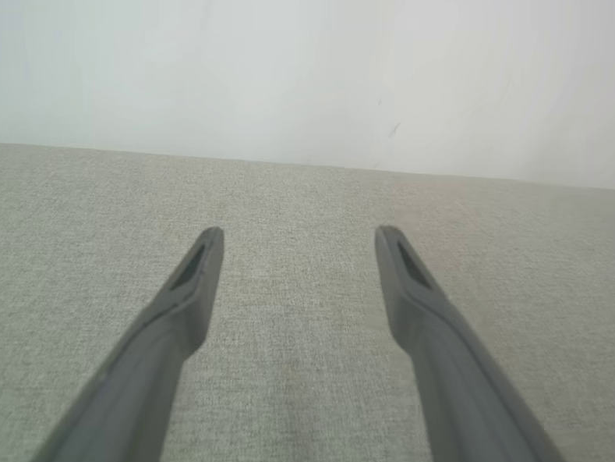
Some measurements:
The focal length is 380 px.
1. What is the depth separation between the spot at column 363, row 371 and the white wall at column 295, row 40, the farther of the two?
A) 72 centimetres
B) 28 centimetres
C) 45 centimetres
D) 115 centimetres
B
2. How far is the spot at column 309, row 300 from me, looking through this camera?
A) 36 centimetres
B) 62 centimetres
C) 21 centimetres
C
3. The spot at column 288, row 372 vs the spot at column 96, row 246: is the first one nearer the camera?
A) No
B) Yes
B
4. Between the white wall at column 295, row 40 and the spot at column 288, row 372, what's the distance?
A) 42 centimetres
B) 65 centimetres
A
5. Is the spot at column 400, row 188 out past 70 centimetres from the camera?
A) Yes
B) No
B
